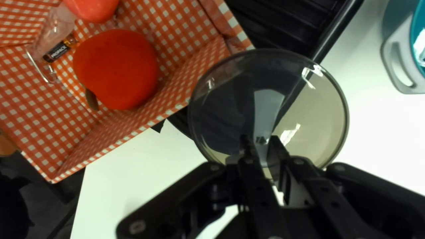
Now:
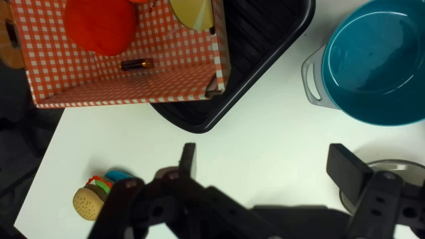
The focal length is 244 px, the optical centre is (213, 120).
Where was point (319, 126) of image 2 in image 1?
[393, 116]
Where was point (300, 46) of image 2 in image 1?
[352, 28]
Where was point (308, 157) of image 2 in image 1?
[383, 155]
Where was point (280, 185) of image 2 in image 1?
hidden
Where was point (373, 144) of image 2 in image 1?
out of view
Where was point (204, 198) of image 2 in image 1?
on the gripper
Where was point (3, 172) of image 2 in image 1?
[35, 225]
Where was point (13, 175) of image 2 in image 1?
[46, 225]
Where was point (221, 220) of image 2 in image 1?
on the gripper
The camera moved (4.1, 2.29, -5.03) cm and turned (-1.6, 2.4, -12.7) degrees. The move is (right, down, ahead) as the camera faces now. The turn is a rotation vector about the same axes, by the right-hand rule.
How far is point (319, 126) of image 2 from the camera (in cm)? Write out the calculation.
Same point in image 1: (393, 116)
Lens distortion: small
Without the rotation = (393, 116) rotated by (1.6, -2.4, 12.7) degrees = (375, 147)
Parallax in x = 375 - 319 = 56 px
Pixels from centre = 375 - 213 = 162 px
Depth = (focal length * move right - pixels from centre * move ahead) / parallax = (244 * 4.1 - 162 * (-5.03)) / 56 = (1000.4 - (-814.86)) / 56 = 1815.26 / 56 = 32.4 cm
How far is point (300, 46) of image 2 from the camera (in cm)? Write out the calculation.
Same point in image 1: (352, 28)
Lens distortion: small
Without the rotation = (352, 28) rotated by (1.6, -2.4, 12.7) degrees = (357, 54)
Parallax in x = 357 - 300 = 57 px
Pixels from centre = 357 - 213 = 144 px
Depth = (focal length * move right - pixels from centre * move ahead) / parallax = (244 * 4.1 - 144 * (-5.03)) / 57 = (1000.4 - (-724.32)) / 57 = 1724.72 / 57 = 30.3 cm
